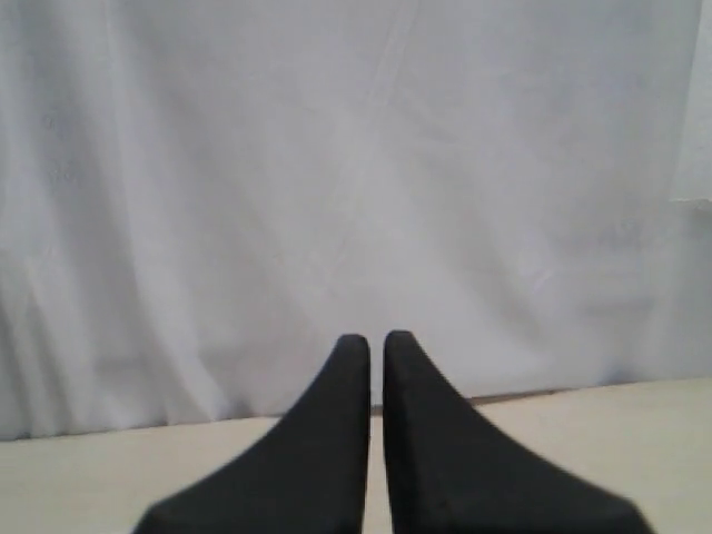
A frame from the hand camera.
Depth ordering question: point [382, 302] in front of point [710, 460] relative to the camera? no
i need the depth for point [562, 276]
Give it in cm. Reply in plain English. 72.2cm.
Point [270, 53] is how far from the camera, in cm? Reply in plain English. Roughly 67.4cm.
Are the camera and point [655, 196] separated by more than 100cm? no
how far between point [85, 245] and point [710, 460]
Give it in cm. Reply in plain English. Best guess: 79.8cm.
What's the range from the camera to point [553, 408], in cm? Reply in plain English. Estimated at 71.8cm.
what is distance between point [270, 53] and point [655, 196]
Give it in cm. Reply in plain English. My estimate is 50.9cm.
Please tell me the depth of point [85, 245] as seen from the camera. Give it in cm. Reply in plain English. I'd say 76.4cm.
